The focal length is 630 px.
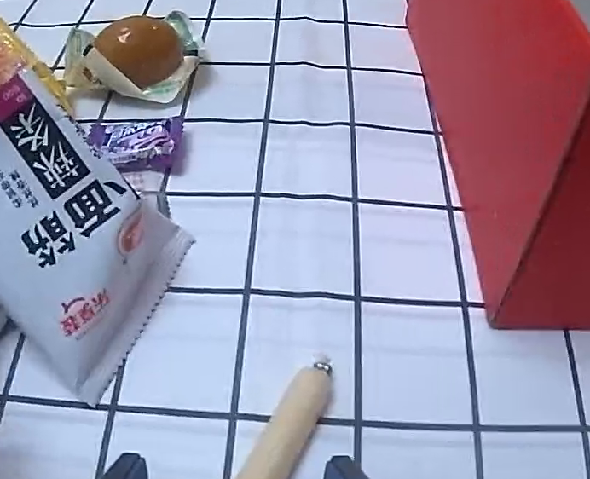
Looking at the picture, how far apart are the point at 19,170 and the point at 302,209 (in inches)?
4.14

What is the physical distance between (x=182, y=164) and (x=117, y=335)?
85mm

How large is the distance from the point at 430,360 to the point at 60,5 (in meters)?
0.30

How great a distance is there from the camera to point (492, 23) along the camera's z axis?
20.1 cm

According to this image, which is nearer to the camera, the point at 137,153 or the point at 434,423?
the point at 434,423

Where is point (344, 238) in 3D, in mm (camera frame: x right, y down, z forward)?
(18, -1, 230)

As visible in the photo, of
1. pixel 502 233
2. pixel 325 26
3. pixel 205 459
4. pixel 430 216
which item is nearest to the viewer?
pixel 205 459

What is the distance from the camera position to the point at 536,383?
0.19 meters

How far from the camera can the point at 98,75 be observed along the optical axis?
0.27 metres

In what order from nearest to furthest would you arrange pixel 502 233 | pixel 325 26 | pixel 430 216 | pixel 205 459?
pixel 205 459, pixel 502 233, pixel 430 216, pixel 325 26

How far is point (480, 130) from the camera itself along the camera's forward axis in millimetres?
220

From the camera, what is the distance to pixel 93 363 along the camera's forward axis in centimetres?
18.4

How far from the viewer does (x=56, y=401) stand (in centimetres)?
18.3

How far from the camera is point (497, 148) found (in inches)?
7.97

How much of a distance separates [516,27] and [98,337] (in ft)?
0.52

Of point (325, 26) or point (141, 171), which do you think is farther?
point (325, 26)

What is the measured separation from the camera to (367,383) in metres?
0.19

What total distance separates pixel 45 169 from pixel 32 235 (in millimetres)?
20

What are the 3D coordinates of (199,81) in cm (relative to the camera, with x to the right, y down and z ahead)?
(-4.4, -7.5, 29.3)

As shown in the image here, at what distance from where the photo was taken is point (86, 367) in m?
0.18

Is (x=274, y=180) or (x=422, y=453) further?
(x=274, y=180)

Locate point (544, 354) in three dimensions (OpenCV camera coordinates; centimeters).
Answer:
(8.5, 3.6, 20.1)

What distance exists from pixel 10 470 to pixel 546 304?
17.7 cm
